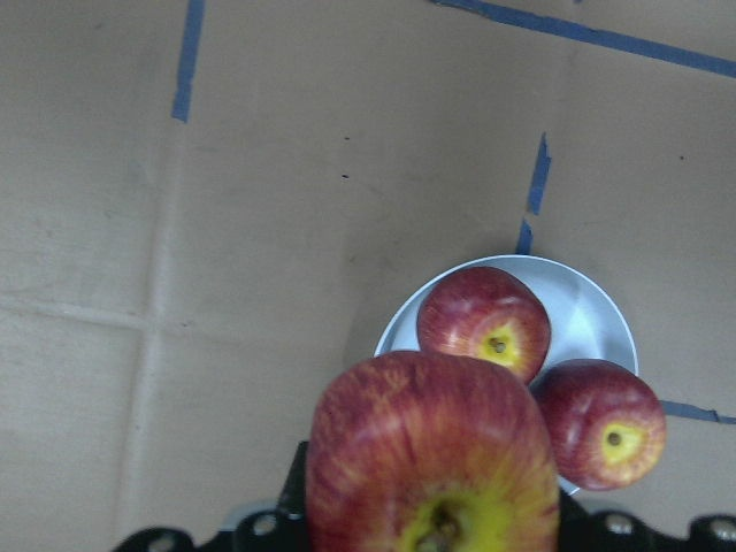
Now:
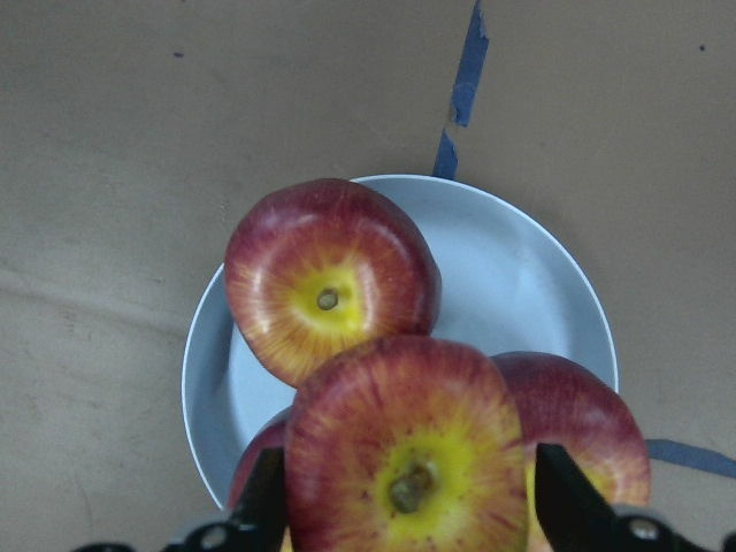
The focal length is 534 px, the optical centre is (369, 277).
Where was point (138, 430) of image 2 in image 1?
hidden
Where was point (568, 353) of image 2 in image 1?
[604, 356]
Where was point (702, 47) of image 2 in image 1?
[681, 157]
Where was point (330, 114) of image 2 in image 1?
[449, 211]
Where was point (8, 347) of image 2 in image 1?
[230, 382]
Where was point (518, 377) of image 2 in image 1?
[593, 380]
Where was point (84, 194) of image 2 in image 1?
[281, 274]
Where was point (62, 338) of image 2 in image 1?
[269, 372]
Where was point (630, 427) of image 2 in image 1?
[657, 402]
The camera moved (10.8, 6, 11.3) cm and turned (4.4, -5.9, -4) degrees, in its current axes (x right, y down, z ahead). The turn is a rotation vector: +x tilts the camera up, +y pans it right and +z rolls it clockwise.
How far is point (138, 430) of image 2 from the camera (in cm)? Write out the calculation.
In image 1: hidden, so can't triangulate
Depth by eye: about 25.4 cm
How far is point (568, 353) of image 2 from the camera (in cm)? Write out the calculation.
In image 1: (604, 356)
Lens distortion: small
Without the rotation = (604, 356) rotated by (-4.4, 5.9, 4) degrees = (669, 423)
Shift in x = 669 - 568 = 101 px
Pixels from centre = 669 - 369 = 300 px
Depth = (focal length * move right - pixels from centre * move ahead) / shift = (534 * 10.8 - 300 * 11.3) / 101 = (5767.2 - 3390) / 101 = 2377.2 / 101 = 23.5 cm
